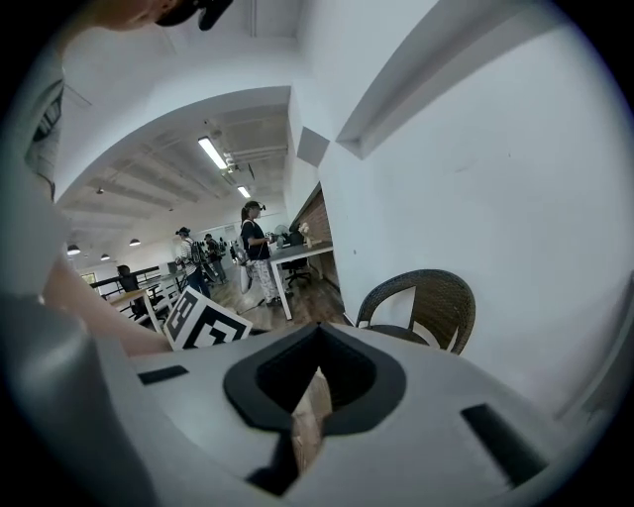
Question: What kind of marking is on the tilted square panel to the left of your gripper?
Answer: It has a blocky black-and-white pattern, like a fiducial marker.

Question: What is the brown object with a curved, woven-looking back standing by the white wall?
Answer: It is a chair.

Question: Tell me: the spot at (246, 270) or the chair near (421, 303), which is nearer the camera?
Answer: chair near (421, 303)

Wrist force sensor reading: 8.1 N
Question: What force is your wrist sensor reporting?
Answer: 8.1 N

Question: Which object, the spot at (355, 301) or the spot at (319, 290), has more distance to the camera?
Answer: spot at (319, 290)

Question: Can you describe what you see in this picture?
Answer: I see a bright white-walled room through a fisheye view, with my gripper in front, a chair by the wall, and several people near tables in the background.

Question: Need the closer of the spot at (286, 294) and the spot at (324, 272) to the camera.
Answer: spot at (286, 294)

